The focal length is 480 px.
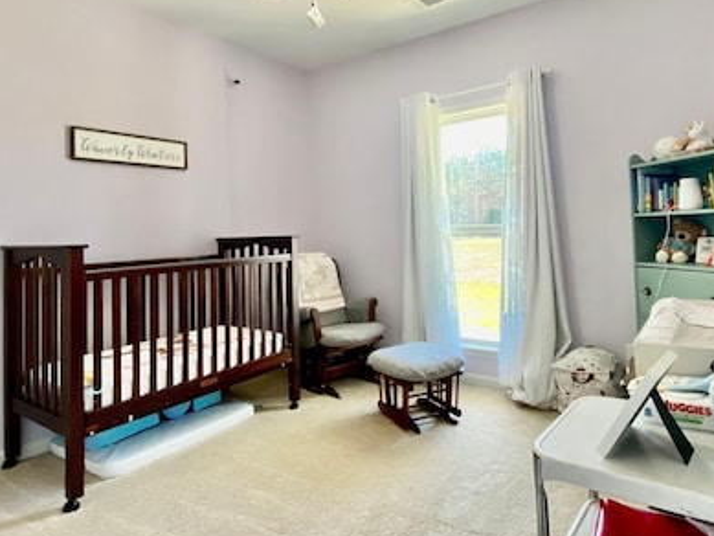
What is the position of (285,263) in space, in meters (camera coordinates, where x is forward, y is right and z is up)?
(3.26, -0.47, 0.05)

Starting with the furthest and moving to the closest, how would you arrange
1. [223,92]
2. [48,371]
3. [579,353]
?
1. [223,92]
2. [579,353]
3. [48,371]

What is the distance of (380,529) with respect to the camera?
6.33 feet

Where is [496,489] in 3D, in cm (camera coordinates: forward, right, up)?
(217, 61, -93)

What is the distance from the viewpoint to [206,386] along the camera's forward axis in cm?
274

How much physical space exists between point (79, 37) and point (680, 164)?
11.6 feet

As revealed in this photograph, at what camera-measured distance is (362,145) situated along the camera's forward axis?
13.2 ft

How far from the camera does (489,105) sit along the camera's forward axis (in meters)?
3.33

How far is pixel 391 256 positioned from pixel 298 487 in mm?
2107

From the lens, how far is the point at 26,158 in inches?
104

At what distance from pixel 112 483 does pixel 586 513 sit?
2.07m

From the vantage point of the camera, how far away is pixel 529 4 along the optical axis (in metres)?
3.03

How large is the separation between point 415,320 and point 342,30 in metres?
2.27

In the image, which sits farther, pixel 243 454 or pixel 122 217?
pixel 122 217

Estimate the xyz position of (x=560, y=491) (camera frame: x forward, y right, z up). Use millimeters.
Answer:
(2143, 882, -937)

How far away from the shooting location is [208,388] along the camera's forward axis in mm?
2747

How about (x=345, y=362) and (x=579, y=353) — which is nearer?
(x=579, y=353)

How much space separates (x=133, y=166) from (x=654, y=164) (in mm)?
3108

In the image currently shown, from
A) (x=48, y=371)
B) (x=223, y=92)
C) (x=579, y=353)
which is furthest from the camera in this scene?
(x=223, y=92)

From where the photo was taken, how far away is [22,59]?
256 cm

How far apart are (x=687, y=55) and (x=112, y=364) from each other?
3.57 m

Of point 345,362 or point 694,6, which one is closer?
point 694,6

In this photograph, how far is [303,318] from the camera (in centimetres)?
351
